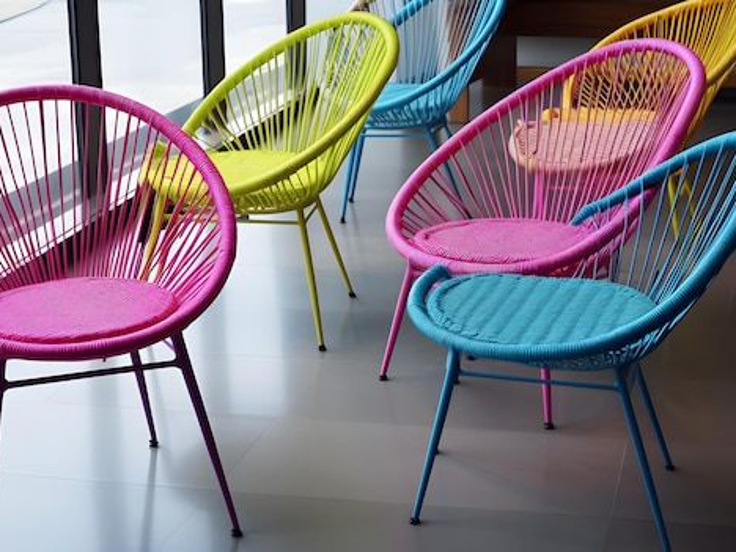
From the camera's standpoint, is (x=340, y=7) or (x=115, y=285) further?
(x=340, y=7)

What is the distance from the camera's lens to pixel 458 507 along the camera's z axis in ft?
8.39

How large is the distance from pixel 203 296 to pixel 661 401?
123 centimetres

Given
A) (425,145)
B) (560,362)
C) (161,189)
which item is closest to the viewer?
(560,362)

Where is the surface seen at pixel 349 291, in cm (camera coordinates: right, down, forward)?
(-5, 5, 387)

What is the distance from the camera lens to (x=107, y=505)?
2.56 meters

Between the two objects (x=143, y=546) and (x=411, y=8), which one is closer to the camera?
(x=143, y=546)

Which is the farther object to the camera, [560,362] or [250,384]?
[250,384]

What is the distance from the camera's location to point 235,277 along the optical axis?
13.3ft

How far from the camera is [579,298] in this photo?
99.1 inches

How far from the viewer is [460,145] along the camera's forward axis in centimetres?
317

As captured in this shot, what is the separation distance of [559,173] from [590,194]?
18cm

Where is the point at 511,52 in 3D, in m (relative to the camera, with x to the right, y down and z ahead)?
(0.79, -1.22, 7.29)

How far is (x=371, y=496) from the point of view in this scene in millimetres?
2599

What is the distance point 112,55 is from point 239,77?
1.68 m

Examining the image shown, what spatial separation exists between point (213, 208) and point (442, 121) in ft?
6.57

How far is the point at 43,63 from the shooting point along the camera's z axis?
442 centimetres

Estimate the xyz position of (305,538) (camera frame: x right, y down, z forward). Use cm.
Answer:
(-11, 48, 243)

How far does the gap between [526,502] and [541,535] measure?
0.14m

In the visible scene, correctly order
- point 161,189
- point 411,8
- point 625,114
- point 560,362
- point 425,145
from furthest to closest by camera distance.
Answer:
point 425,145 > point 411,8 > point 625,114 > point 161,189 > point 560,362

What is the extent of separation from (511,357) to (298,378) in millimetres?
1091

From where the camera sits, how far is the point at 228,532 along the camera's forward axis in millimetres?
2461

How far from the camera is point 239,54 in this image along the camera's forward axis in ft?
21.2
